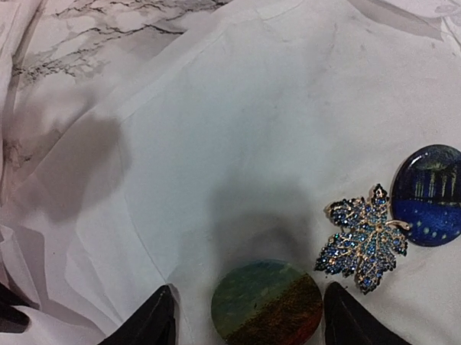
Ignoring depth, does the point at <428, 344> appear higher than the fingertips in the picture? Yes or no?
no
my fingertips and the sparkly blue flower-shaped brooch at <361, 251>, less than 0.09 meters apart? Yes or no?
yes
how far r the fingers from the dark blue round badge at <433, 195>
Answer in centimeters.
8.7 centimeters
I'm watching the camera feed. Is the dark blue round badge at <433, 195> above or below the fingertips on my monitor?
above
